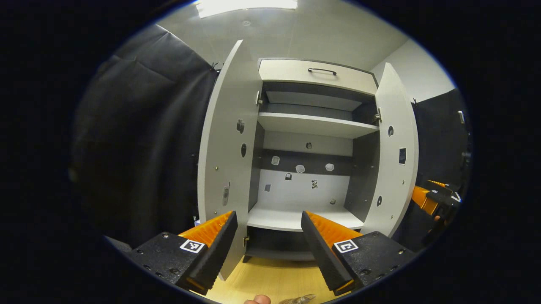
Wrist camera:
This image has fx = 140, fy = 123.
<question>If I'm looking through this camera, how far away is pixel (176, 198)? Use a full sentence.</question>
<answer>The distance between the lens and pixel (176, 198) is 56.8 cm.</answer>
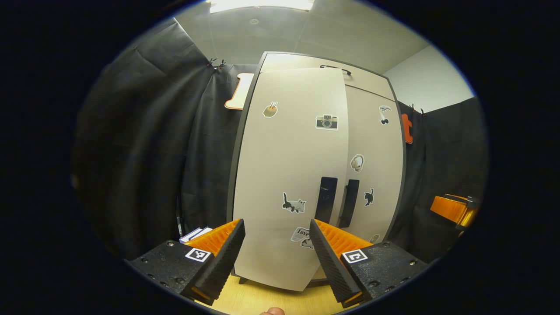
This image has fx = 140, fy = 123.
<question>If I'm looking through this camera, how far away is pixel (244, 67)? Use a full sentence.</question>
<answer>The distance between the lens and pixel (244, 67) is 74.8 cm.</answer>
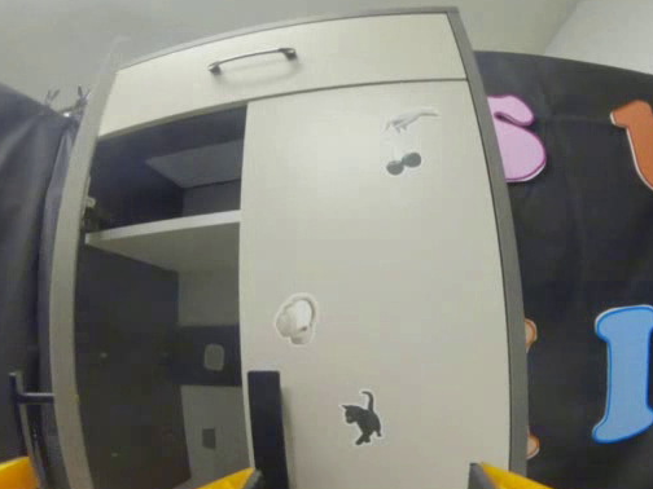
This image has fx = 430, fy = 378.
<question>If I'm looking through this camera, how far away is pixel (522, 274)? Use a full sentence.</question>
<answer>The distance between the lens and pixel (522, 274) is 75.2 cm.</answer>
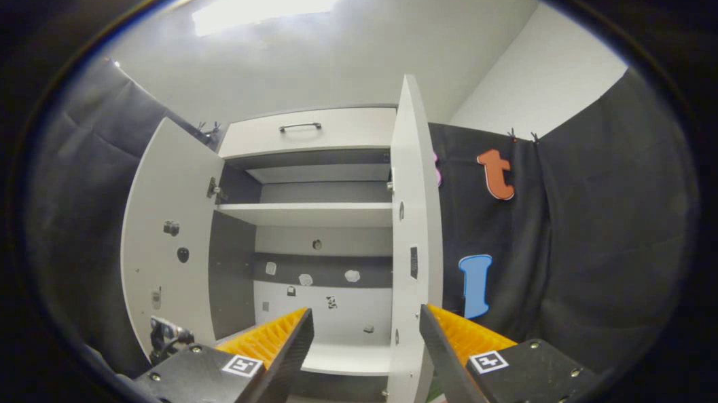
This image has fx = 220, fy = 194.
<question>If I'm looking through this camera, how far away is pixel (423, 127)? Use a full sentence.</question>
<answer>The distance between the lens and pixel (423, 127) is 24.4 cm.</answer>
